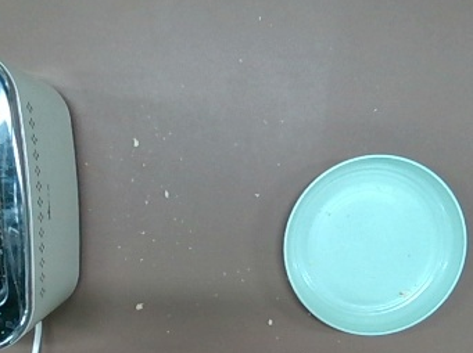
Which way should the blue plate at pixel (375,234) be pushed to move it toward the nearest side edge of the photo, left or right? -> right
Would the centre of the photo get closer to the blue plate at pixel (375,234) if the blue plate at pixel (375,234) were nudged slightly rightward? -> no
